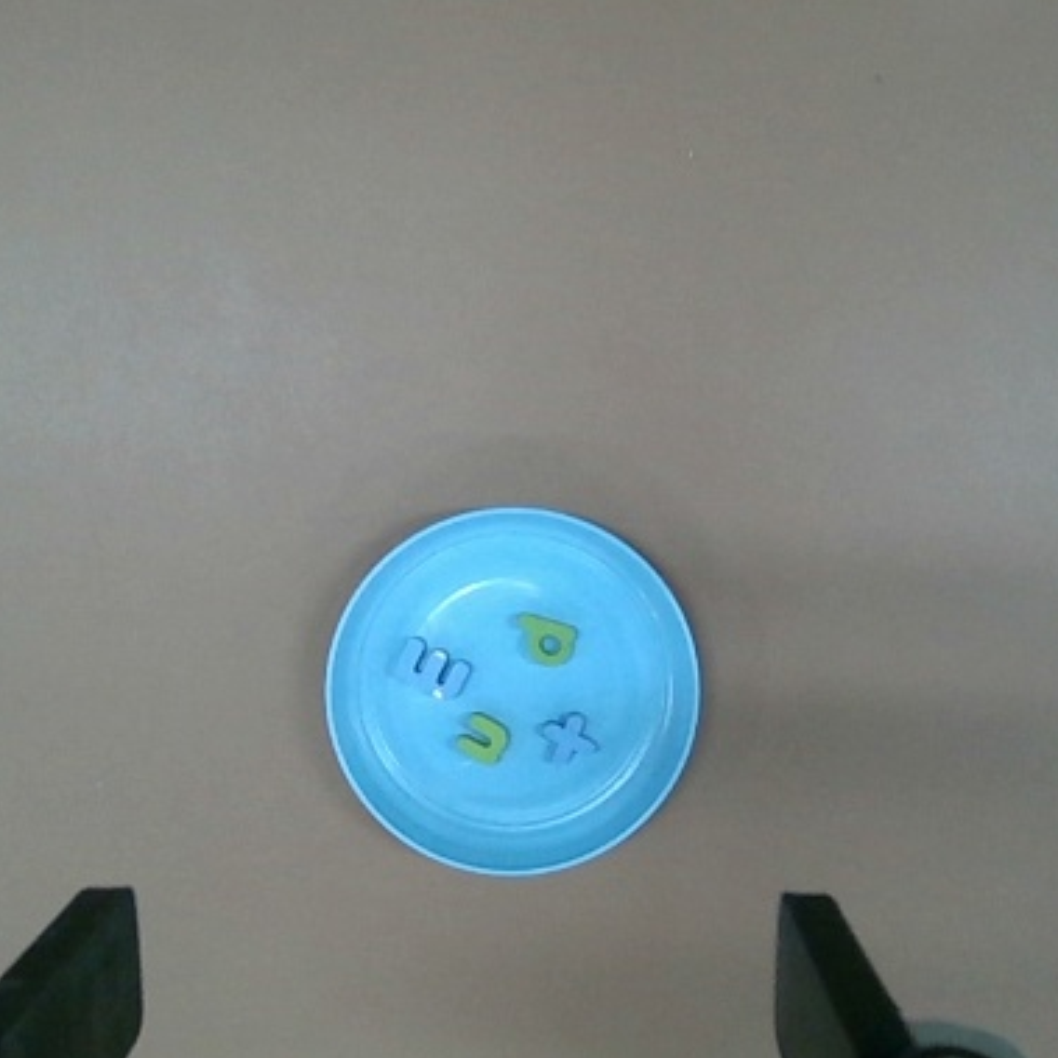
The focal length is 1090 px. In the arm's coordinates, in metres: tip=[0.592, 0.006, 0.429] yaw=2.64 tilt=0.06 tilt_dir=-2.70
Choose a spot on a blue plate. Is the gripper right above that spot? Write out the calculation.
Blue plate: at (512, 688)
Where the gripper would land: (482, 626)
Offset right in the image ≈ 0.016 m
Offset up in the image ≈ -0.035 m
Image right, in the arm's axes = (cos(yaw), sin(yaw)) = (cos(2.64), sin(2.64)) = (-0.877, 0.481)
Image up, in the arm's axes = (-sin(yaw), cos(yaw)) = (-0.481, -0.877)
Move = offset right × image right + offset up × image up = 0.016 × (-0.877, 0.481) + (-0.035) × (-0.481, -0.877) = (0.003, 0.038) m
New position = tip + move = (0.592, 0.006) + (0.003, 0.038) = (0.595, 0.044) m
Length of the move = √(0.003² + 0.038²) = 0.038 m
Lined up (within 0.02 m)? 0.038 ≥ 0.02, so no
